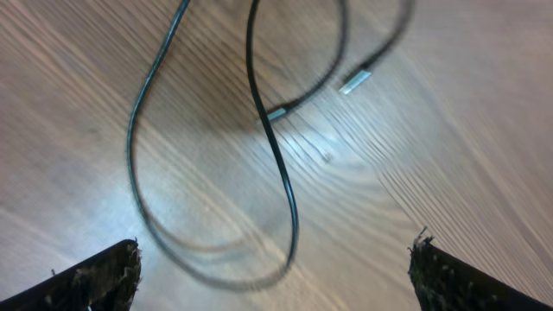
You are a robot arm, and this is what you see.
Give the 3D distance separating pixel x=85, y=12 and pixel x=501, y=180. I need it in centimeters.
Approximately 41.2 cm
Give the 3D distance separating pixel x=59, y=221 and pixel x=378, y=54. I need it in centimeters.
Approximately 34.1 cm
Give the 3D distance separating pixel x=334, y=180 and pixel x=95, y=104. I need it in centimeters.
Approximately 22.8 cm
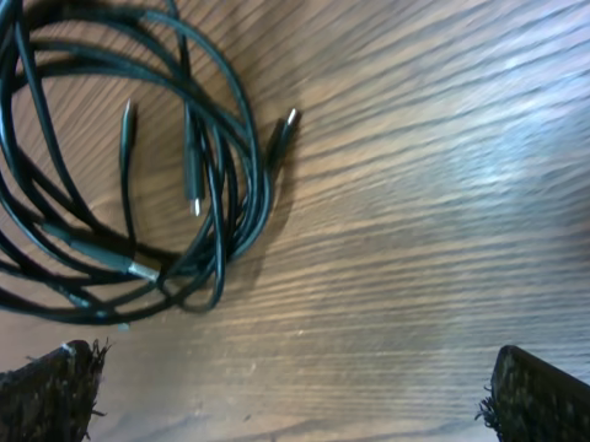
Give the 3D distance separating pixel x=293, y=47 and pixel x=428, y=53. I need it in centimeters.
Approximately 6.5 cm
Give the 3D distance separating pixel x=424, y=206 and pixel x=316, y=144. I need it in centimeters.
Approximately 5.8 cm
Give the 3D distance separating pixel x=240, y=181 and pixel x=413, y=177. I need it in centimeters.
Approximately 9.1 cm
